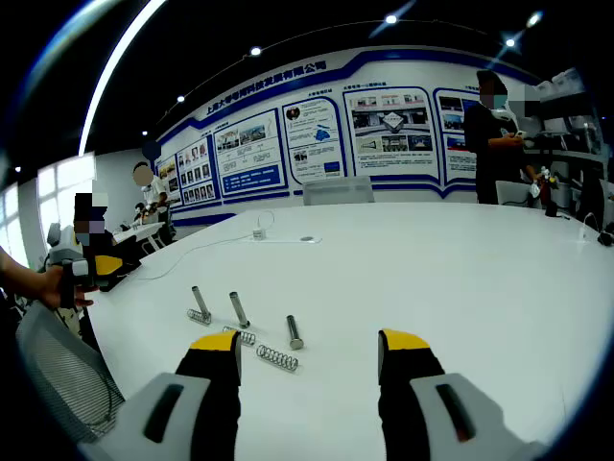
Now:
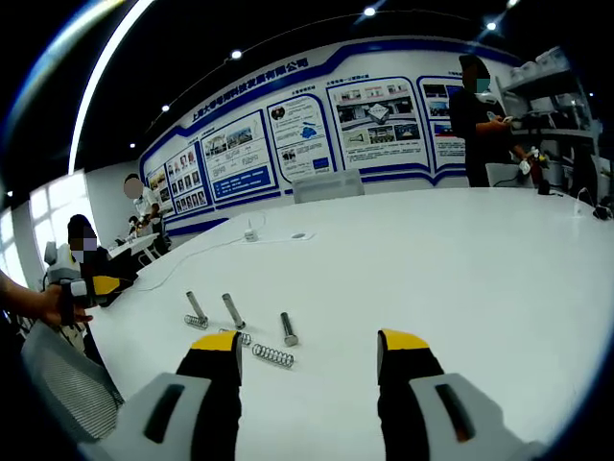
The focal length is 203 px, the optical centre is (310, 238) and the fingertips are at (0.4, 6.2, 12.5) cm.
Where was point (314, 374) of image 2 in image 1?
[317, 378]
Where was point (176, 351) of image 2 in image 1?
[177, 344]
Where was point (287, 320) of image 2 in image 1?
[293, 323]
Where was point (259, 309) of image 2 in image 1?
[265, 310]
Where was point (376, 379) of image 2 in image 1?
[377, 379]
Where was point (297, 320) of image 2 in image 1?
[302, 323]
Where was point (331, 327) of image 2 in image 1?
[336, 332]
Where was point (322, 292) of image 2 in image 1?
[329, 297]
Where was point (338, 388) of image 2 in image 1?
[340, 393]
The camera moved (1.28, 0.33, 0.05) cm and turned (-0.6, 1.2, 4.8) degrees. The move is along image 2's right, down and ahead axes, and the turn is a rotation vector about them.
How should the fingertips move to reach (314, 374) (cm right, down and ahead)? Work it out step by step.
Same point in image 1: (317, 378)
Lens distortion: too large to triangulate
Depth by eye ~ 17.7 cm
Right of the camera ~ 0.4 cm
Down from the camera ~ 14.2 cm
Offset = (right, down, depth) - fingertips = (0.4, 14.2, 17.7) - (0.4, 6.2, 12.5) = (0.0, 8.0, 5.2) cm
Between the fingers? no
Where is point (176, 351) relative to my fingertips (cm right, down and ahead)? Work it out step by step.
Same point in image 1: (177, 344)
Lens distortion: too large to triangulate
Depth by eye ~ 22.0 cm
Right of the camera ~ -20.4 cm
Down from the camera ~ 17.3 cm
Offset = (right, down, depth) - fingertips = (-20.4, 17.3, 22.0) - (0.4, 6.2, 12.5) = (-20.8, 11.1, 9.5) cm
Between the fingers? no
